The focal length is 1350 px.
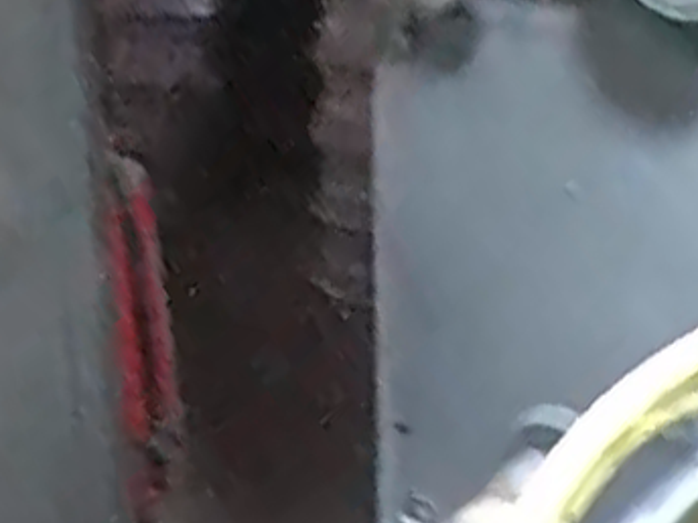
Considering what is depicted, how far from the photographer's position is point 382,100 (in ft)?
4.121

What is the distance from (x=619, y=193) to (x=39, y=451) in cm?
94.1

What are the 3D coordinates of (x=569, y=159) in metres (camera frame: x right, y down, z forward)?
(0.195, -0.091, 1.186)

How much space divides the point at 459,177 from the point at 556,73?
0.166 metres

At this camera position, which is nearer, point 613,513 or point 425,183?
point 613,513

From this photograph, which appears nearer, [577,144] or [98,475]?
[577,144]

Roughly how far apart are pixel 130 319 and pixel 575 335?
0.767m

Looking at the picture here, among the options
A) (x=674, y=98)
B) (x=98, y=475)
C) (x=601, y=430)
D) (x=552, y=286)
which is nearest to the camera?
(x=601, y=430)

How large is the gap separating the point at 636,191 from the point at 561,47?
6.02 inches

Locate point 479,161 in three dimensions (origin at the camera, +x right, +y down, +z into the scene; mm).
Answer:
(120, -92, 1227)

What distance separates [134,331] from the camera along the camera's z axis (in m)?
1.886

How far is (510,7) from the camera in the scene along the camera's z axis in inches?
43.99

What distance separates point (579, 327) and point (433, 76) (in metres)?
0.276

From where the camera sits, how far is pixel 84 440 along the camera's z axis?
6.036 feet

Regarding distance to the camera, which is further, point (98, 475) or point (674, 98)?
point (98, 475)

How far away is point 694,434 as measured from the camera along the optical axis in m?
0.858

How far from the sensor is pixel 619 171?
116.9 centimetres

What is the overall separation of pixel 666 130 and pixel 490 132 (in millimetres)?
161

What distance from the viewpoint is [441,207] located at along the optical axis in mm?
1294

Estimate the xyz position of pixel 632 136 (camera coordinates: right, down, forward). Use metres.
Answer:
(0.243, -0.107, 1.146)

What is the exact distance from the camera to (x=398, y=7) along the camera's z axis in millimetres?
1203

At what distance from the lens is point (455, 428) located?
1353 mm

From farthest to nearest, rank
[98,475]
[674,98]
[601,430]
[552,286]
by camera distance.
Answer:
[98,475], [552,286], [674,98], [601,430]
